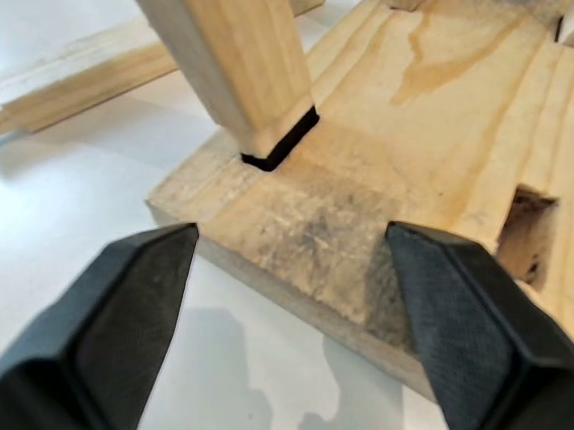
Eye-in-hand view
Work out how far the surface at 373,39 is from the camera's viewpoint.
Approx. 169 millimeters.

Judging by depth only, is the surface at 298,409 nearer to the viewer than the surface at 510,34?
Yep.

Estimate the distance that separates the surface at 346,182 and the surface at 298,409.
Approx. 82 millimeters.

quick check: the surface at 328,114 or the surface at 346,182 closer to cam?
The surface at 346,182.

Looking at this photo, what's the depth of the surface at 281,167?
Approx. 121 millimeters.

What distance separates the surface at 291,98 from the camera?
Approx. 117 millimeters.

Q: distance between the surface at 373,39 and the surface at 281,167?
Approx. 101 millimeters.

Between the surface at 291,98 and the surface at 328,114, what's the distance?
Approx. 26 millimeters.

